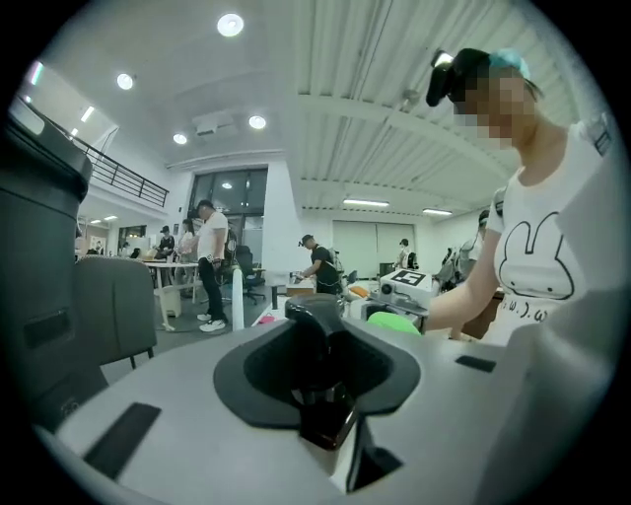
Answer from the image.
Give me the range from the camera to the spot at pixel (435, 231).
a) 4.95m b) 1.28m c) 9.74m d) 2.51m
a) 4.95m
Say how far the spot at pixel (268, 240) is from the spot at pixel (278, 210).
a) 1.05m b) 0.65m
a) 1.05m
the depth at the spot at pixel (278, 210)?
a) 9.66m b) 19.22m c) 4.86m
c) 4.86m
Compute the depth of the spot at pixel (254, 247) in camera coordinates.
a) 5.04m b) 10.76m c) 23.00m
a) 5.04m
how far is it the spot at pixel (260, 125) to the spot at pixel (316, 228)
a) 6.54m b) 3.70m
b) 3.70m
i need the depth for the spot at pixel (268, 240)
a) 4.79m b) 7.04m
a) 4.79m
